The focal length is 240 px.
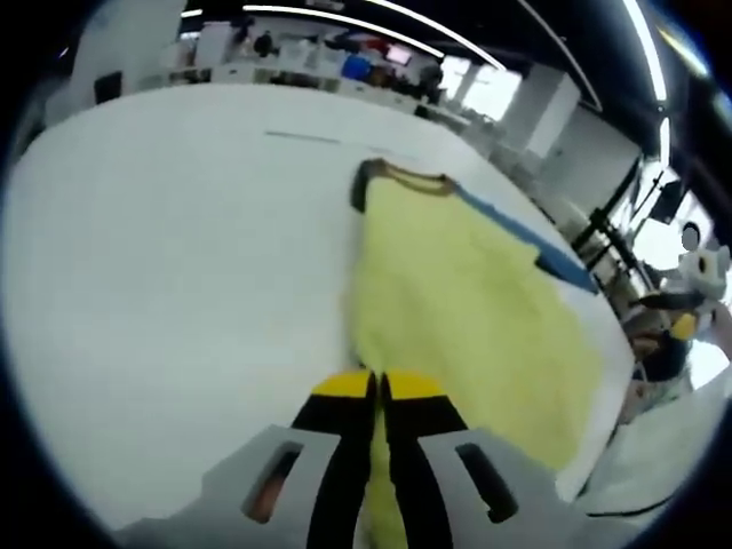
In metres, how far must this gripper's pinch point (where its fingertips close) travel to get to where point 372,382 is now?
0.027

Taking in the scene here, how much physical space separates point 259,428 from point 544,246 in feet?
1.685

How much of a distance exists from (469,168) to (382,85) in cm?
195.3

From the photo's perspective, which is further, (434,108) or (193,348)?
(434,108)

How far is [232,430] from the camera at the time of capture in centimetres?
8.4

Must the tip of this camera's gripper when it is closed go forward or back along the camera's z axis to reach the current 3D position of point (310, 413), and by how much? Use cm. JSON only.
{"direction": "back", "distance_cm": 5.3}

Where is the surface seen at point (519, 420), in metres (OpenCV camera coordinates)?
(0.106, 0.113, 0.130)

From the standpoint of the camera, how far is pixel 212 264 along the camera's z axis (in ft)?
0.466

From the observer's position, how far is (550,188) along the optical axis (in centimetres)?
359.1

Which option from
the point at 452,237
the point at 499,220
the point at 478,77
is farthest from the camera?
the point at 478,77

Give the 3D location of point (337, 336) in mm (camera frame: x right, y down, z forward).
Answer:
(-24, 42, 145)

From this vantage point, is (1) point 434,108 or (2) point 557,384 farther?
(1) point 434,108

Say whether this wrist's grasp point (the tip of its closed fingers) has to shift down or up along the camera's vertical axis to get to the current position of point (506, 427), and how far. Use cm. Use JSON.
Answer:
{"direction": "down", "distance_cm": 6.0}

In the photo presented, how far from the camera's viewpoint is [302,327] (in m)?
0.140

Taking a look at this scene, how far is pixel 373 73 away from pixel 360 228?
2324 mm

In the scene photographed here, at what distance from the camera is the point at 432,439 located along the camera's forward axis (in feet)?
0.193

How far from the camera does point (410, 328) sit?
14.9 centimetres

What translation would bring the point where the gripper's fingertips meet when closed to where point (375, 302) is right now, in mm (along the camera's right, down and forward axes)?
(2, -28, 33)

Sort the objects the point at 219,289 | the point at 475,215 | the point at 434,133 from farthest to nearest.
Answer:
1. the point at 434,133
2. the point at 475,215
3. the point at 219,289

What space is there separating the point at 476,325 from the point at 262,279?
0.532 ft

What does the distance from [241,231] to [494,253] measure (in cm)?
26.7

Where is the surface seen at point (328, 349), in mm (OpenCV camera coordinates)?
(-28, 48, 137)

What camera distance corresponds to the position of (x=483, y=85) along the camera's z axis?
158.54 inches

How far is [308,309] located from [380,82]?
240.5 cm

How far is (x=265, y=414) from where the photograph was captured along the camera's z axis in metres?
0.098

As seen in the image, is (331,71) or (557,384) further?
(331,71)

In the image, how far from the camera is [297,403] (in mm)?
108
